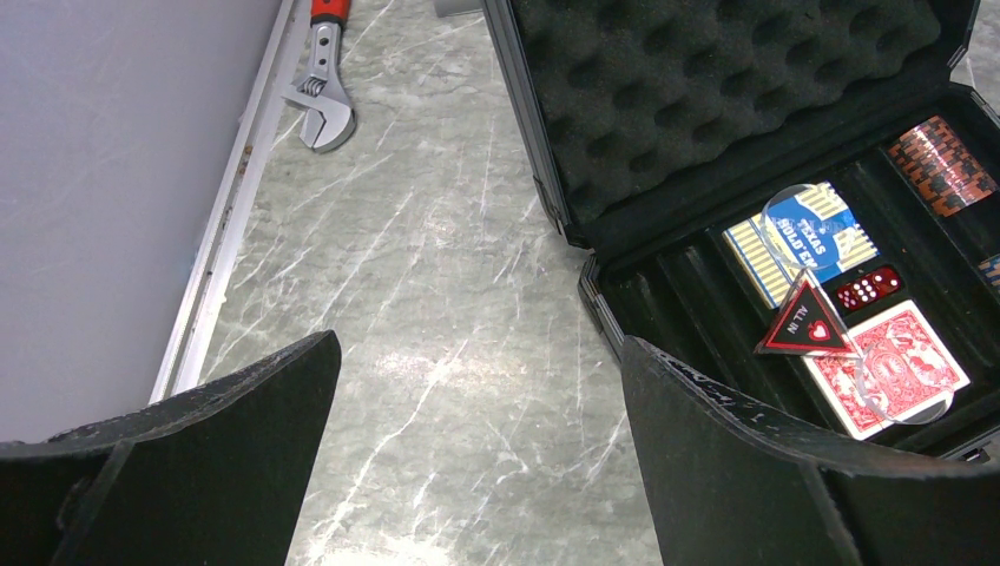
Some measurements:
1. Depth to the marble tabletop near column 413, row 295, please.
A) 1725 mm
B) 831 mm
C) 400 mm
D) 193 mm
C
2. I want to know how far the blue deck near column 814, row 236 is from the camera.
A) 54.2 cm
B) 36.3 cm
B
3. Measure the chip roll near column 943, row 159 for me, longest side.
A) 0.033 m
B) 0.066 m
B
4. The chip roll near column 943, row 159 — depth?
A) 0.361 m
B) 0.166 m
A
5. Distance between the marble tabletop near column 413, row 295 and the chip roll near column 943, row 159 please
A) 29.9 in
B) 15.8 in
B
